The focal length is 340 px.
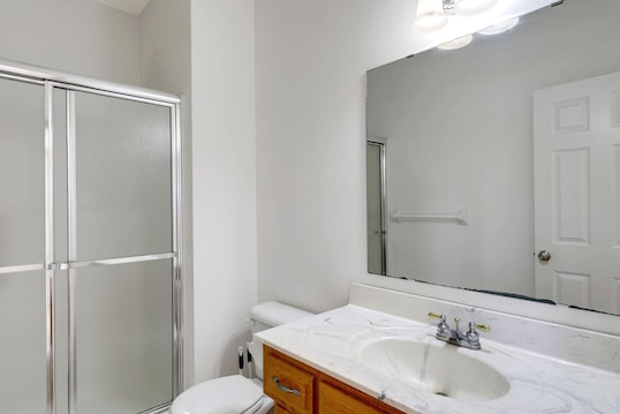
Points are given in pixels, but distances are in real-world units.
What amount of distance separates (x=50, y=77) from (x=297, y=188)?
128cm

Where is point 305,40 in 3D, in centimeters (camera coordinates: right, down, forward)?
(-2, -88, 181)

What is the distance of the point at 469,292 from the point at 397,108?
76cm

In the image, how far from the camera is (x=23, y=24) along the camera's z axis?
83.5 inches

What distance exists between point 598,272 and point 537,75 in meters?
0.60

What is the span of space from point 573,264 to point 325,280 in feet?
3.37

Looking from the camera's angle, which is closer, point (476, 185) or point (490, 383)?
point (490, 383)

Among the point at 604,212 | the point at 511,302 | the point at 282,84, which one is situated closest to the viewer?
the point at 604,212

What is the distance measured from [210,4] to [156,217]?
1.27 meters

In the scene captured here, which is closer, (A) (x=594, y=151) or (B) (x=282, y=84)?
(A) (x=594, y=151)

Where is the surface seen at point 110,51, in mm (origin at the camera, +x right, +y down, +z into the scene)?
(-1436, -1116, 2443)

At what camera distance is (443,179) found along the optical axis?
1.28m

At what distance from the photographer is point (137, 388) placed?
1.94m

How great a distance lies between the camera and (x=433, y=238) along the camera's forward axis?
131cm

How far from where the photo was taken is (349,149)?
1591 mm

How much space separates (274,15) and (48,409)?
2388mm

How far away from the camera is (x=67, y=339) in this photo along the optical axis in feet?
5.62

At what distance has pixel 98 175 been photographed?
1.77 metres

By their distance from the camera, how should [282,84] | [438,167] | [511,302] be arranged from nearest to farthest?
[511,302] → [438,167] → [282,84]

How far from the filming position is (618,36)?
90 centimetres

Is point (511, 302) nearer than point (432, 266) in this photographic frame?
Yes

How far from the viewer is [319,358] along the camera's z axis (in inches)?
39.2

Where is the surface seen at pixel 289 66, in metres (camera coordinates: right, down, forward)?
(-0.11, -0.79, 1.91)
